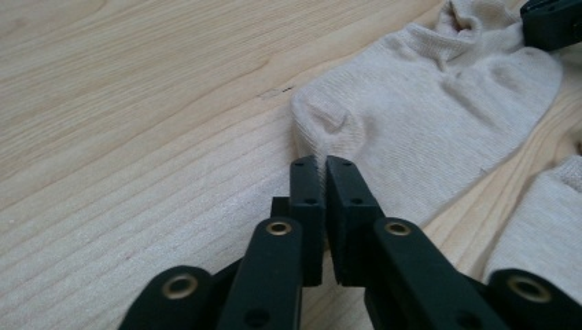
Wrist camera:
The point at (515, 156) is how far from the camera (centimetres)? Just the number.
12.4
The point at (148, 235) is how far from the camera (centimetres)? Just the number.
10.3
The point at (541, 15) is how far from the camera (centimetres)? Just the number.
14.9
The point at (218, 46) is how far from the camera (centimetres)? Just the number.
15.6
The point at (212, 102) is how far from the camera (centimetres)? Just the number.
13.6
